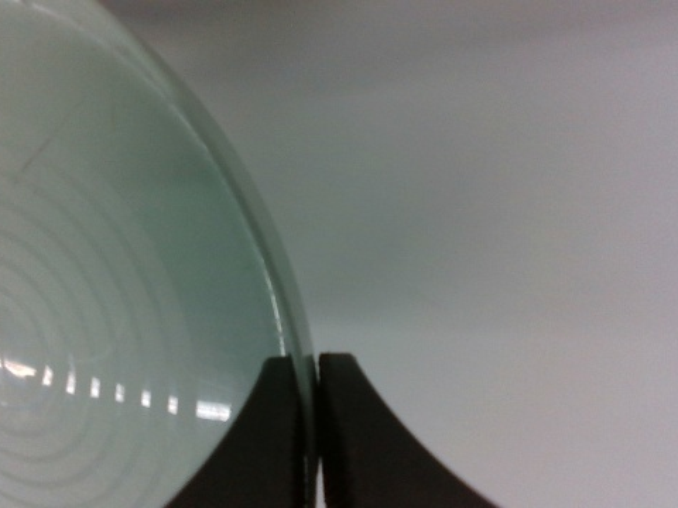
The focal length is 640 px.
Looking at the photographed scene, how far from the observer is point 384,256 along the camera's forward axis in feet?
0.801

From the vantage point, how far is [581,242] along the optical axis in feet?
0.728

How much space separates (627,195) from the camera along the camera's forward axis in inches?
8.59

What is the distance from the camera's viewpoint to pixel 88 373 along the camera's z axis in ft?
0.452

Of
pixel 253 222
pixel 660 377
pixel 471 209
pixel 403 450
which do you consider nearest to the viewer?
pixel 403 450

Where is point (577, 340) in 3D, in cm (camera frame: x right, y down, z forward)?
(7.9, 2.9, 22.0)

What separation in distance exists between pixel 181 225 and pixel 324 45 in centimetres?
15.3

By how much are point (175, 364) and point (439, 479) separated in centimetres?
7.3

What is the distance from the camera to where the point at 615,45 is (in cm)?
22.1

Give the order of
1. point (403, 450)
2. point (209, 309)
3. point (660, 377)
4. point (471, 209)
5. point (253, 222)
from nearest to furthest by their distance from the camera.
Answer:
point (403, 450) < point (209, 309) < point (660, 377) < point (471, 209) < point (253, 222)

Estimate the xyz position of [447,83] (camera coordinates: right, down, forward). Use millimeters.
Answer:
(40, -63, 240)

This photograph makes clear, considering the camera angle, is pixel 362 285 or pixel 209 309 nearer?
pixel 209 309

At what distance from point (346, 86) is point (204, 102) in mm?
65

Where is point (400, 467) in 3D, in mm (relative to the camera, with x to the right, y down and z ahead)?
(7, 26, 79)

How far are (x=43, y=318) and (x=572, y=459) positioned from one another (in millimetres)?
172

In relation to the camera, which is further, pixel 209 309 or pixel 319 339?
pixel 319 339

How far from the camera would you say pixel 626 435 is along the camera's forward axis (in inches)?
8.41

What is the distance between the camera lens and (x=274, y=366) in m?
0.110

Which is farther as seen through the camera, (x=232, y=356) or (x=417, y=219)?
(x=417, y=219)

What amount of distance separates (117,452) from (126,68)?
83 mm

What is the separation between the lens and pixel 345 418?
0.300 ft

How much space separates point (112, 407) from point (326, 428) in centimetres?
6.3

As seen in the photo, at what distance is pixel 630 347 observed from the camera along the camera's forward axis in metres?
0.214
